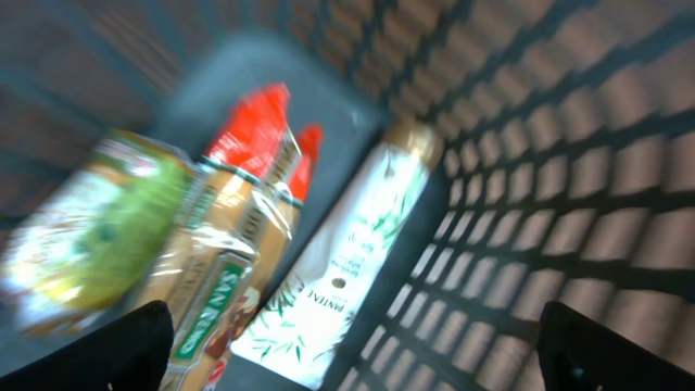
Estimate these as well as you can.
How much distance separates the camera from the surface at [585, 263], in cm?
15.5 centimetres

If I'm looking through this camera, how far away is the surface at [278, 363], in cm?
25.9 centimetres

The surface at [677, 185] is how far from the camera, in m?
0.136 metres

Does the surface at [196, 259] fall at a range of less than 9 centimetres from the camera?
no

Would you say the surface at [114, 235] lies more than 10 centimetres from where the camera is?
yes

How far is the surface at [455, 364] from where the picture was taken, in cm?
18.3 centimetres

